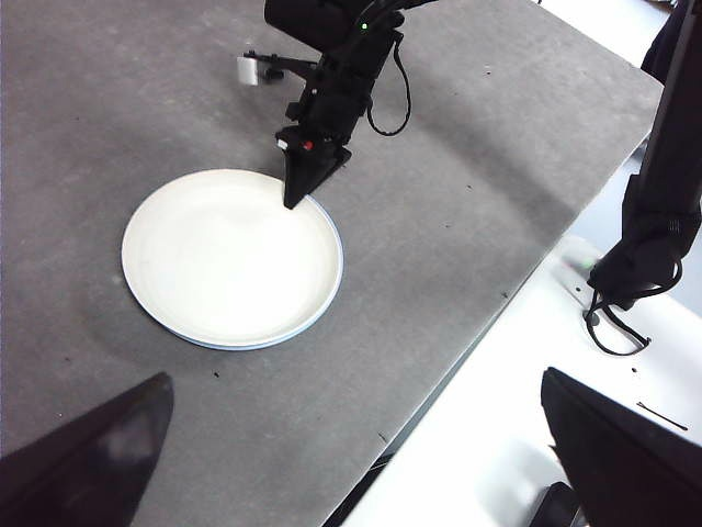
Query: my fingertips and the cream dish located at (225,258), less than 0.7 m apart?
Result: Yes.
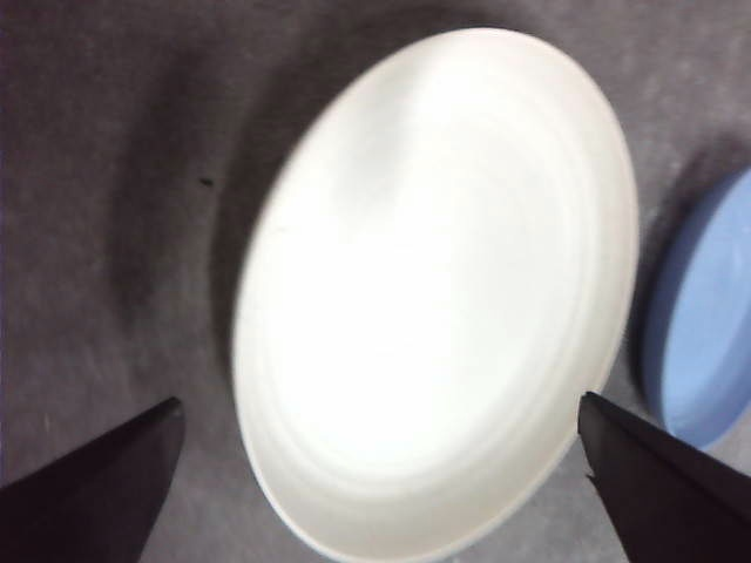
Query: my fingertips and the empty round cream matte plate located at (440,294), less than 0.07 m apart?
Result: No.
